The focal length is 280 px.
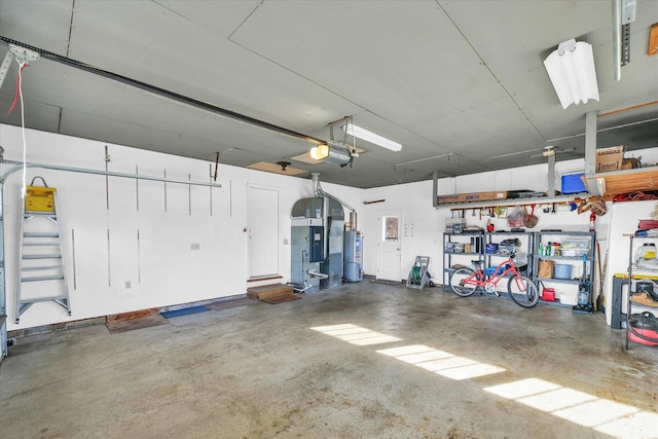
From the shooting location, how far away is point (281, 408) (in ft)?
7.77

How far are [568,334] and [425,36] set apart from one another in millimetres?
4522

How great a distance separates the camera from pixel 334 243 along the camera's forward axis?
7305 mm

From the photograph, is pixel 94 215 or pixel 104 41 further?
pixel 94 215

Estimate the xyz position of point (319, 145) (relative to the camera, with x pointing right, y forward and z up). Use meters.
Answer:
(-0.14, 3.86, 1.03)

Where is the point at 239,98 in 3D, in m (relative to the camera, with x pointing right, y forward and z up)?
(-0.97, 3.00, 1.31)

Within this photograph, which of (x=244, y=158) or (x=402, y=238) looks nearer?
(x=244, y=158)

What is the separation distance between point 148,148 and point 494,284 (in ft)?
24.3

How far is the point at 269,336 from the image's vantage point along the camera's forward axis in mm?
3965

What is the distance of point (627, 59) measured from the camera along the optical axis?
86.6 inches

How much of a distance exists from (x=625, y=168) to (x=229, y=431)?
5.03 m

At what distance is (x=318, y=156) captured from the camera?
12.3 ft

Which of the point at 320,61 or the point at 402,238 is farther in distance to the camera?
the point at 402,238

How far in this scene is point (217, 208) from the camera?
584cm

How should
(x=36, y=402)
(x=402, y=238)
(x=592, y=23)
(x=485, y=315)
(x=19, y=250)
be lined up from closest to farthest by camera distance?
(x=592, y=23) → (x=36, y=402) → (x=19, y=250) → (x=485, y=315) → (x=402, y=238)

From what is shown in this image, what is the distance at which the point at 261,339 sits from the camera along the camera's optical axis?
3.86 metres

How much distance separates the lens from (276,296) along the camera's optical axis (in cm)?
617

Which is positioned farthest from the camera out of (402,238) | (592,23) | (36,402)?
(402,238)

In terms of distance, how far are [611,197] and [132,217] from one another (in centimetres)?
816

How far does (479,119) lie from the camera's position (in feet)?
11.7

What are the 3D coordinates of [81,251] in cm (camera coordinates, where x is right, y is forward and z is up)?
(-383, 430, -49)

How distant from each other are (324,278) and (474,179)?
4.51 metres

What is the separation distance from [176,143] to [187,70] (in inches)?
94.3
